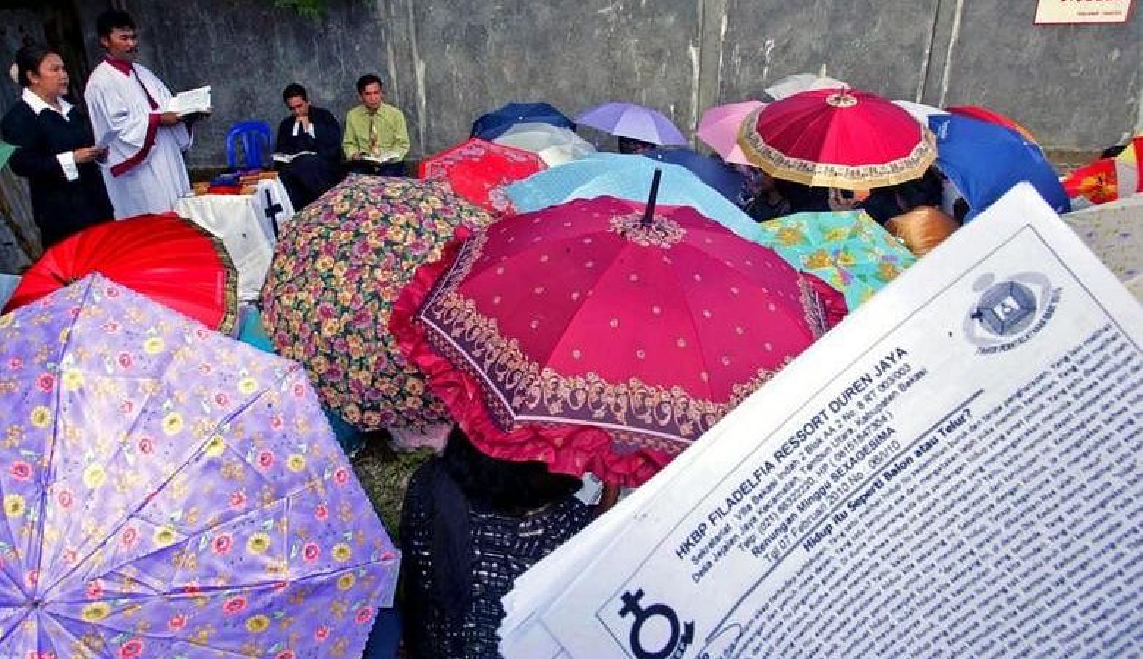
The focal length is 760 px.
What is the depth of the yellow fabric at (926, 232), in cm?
394.5
